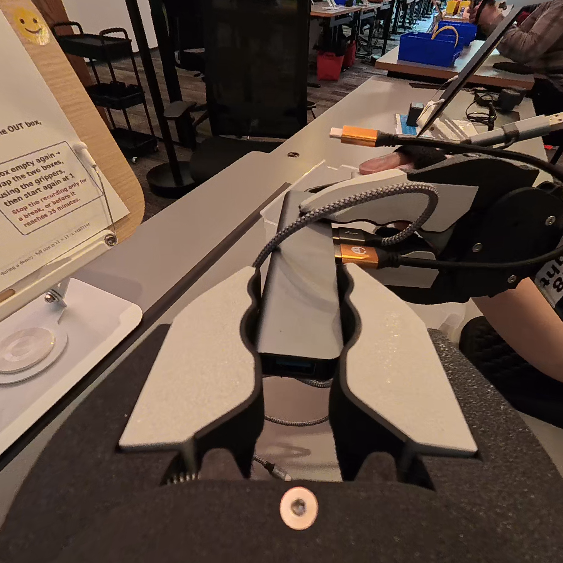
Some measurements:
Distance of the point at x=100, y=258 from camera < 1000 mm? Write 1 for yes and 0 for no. 1
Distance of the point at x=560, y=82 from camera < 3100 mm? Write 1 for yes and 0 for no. 1
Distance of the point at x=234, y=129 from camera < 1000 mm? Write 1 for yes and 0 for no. 0
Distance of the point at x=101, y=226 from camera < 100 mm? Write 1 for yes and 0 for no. 0
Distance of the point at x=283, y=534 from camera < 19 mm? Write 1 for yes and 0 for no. 0
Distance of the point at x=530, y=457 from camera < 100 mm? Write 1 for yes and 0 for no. 1
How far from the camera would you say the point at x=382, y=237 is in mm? 174 mm
